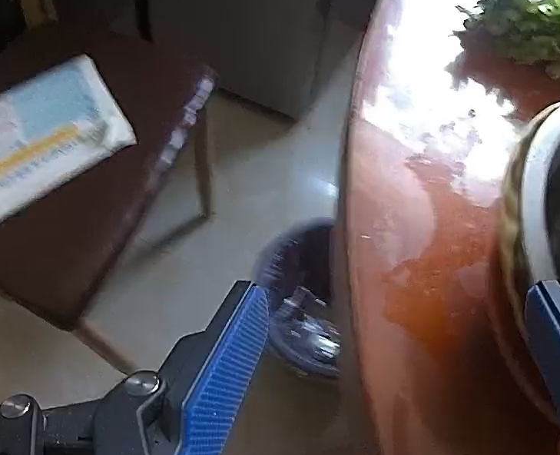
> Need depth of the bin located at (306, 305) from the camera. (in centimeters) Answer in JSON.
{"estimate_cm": 79.1}
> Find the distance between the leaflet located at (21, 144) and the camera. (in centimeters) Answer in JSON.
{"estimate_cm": 57.7}
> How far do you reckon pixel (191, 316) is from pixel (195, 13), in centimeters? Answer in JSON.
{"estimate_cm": 67.9}
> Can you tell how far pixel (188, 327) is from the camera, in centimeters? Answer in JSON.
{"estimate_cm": 93.8}
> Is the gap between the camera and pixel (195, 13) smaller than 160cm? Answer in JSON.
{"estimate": true}
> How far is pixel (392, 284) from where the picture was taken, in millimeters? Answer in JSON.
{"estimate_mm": 190}
